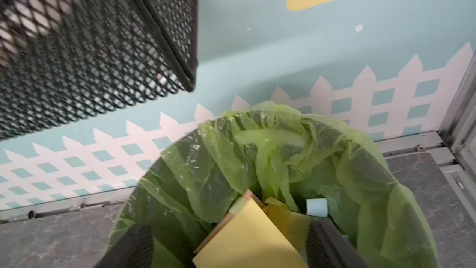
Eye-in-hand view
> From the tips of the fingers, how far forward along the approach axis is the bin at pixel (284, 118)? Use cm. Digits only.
11.5
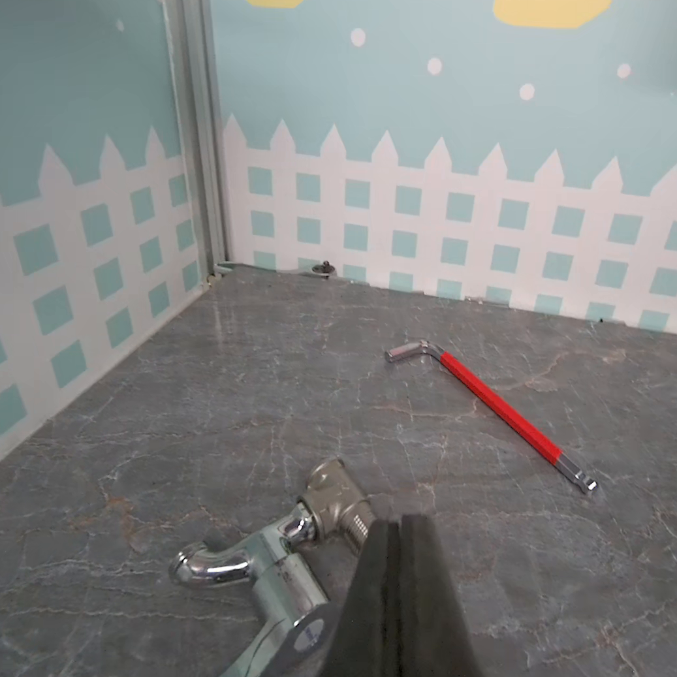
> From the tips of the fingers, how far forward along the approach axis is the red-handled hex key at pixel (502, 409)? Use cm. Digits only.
20.3
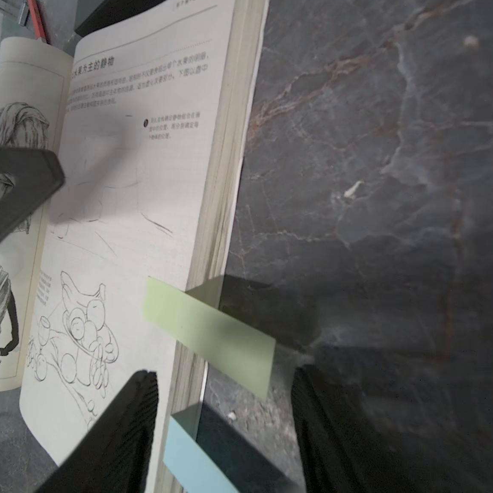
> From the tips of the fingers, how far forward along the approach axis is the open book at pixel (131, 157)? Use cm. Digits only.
10.4
